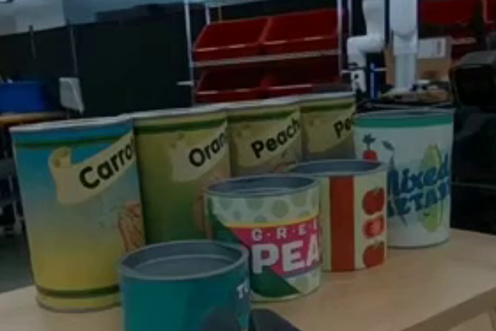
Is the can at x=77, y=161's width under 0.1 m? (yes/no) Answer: yes
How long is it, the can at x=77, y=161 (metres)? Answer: That's around 0.098 m.
